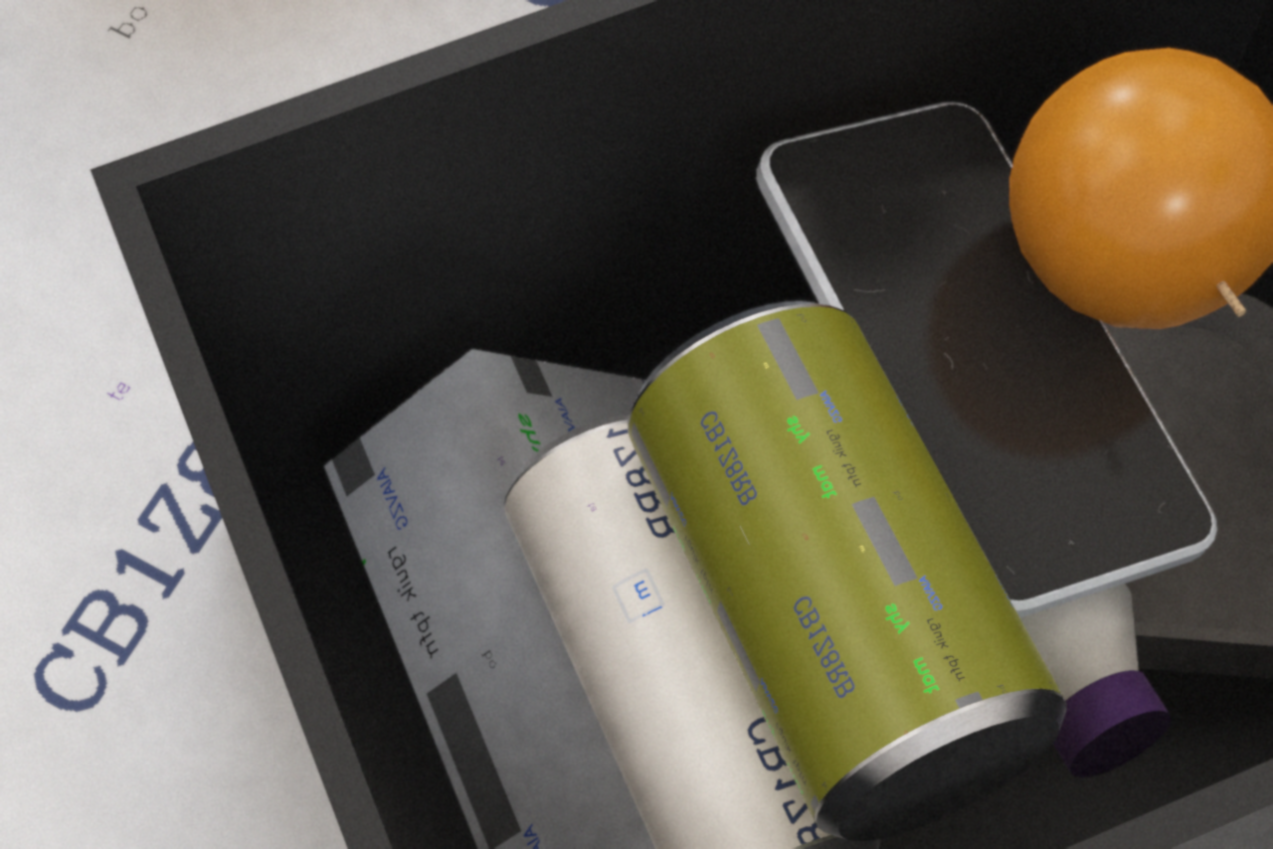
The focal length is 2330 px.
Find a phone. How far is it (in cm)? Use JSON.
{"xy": [988, 354], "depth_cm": 63.3}
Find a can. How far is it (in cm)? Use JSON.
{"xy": [841, 572], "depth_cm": 54.3}
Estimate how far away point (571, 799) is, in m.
0.647
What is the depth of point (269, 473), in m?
0.768
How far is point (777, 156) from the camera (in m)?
0.653
